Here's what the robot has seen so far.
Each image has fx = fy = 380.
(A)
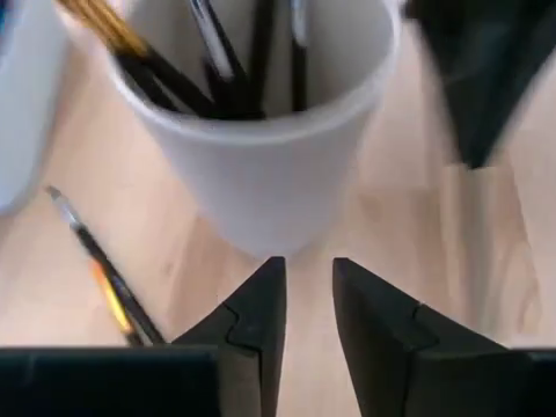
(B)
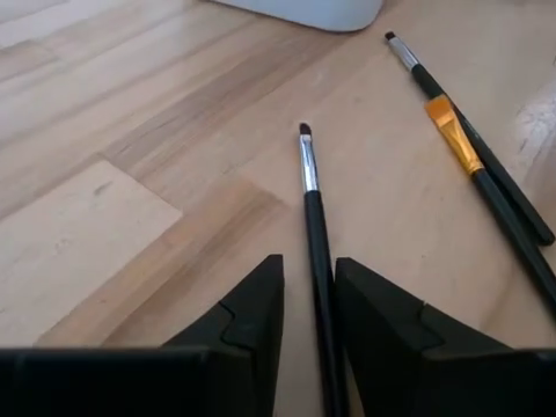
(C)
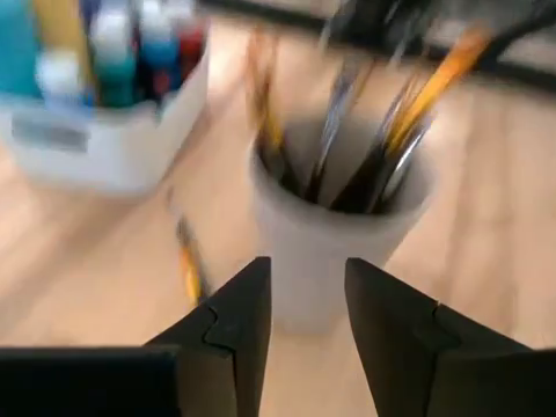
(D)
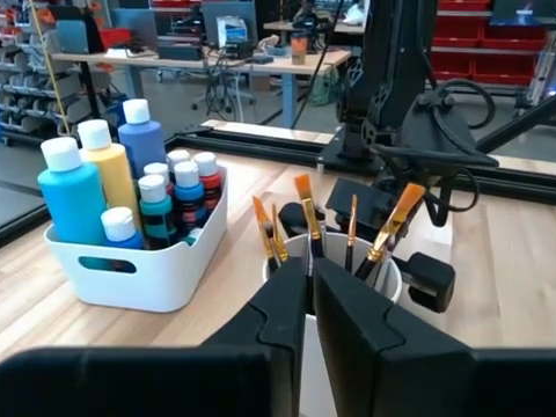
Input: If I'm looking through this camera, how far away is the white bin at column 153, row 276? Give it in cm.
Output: I'd say 34.5 cm.
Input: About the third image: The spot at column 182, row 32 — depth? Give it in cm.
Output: It's roughly 35.5 cm from the lens.
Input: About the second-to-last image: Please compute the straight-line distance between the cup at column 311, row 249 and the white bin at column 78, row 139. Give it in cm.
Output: Approximately 19.7 cm.
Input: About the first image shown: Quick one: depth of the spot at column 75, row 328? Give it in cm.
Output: About 18.7 cm from the camera.
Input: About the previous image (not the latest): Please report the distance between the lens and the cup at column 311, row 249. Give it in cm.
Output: The camera is 17.4 cm from the cup at column 311, row 249.
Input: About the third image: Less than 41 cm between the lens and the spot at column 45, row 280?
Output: Yes
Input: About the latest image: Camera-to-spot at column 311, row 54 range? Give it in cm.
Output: Roughly 217.1 cm.
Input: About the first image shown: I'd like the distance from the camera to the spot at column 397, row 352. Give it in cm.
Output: 6.1 cm, roughly.
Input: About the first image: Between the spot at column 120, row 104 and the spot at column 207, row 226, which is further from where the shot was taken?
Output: The more distant is the spot at column 120, row 104.
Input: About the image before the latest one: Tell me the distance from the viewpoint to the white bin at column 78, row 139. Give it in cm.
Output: Roughly 26.8 cm.
